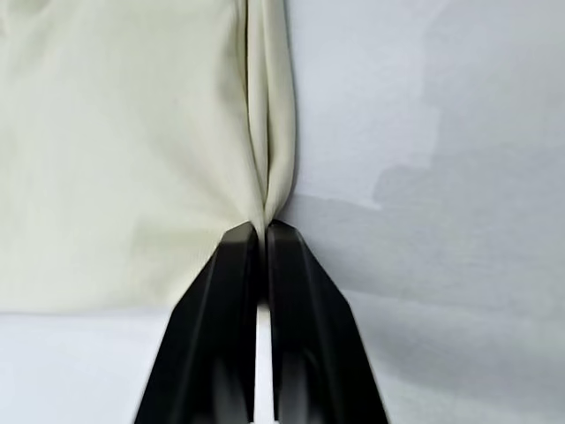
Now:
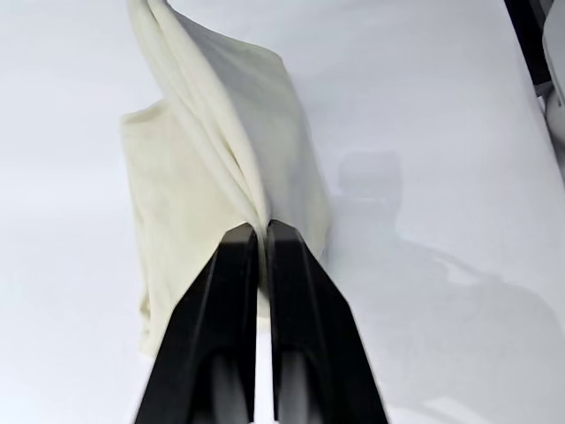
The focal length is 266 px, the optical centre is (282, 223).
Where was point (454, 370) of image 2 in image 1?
out of view
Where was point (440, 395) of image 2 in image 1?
out of view
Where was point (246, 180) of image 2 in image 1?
moved
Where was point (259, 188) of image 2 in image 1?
moved
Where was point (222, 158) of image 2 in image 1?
moved
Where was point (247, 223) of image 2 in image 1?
on the gripper
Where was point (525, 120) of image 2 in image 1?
out of view
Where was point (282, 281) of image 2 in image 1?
on the gripper
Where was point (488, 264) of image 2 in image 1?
out of view
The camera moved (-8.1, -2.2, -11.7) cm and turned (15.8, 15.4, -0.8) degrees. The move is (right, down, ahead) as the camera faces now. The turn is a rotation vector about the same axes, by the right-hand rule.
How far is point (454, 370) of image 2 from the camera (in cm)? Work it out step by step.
Match in image 1: out of view, so can't triangulate
Estimated depth: about 17.3 cm
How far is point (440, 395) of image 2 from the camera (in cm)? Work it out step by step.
Match in image 1: out of view, so can't triangulate
Estimated depth: about 17.1 cm
